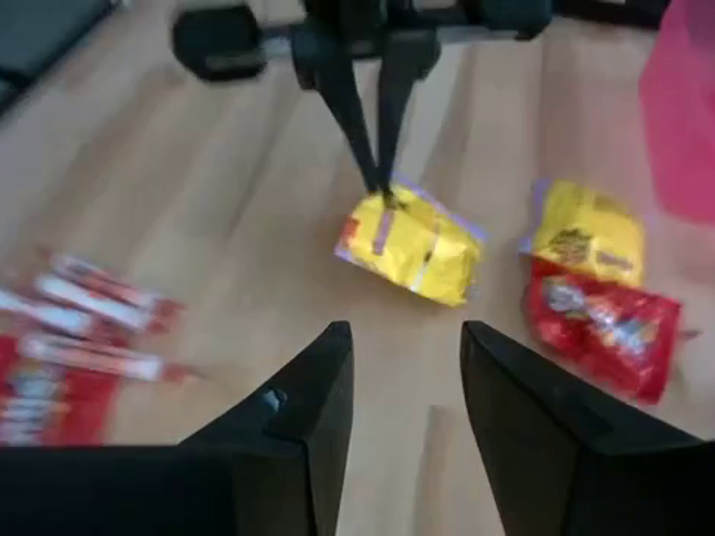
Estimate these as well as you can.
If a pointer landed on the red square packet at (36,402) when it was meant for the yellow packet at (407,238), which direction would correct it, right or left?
right

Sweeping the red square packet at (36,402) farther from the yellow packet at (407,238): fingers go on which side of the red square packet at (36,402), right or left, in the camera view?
right

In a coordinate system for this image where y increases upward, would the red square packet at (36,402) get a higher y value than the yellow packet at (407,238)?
no

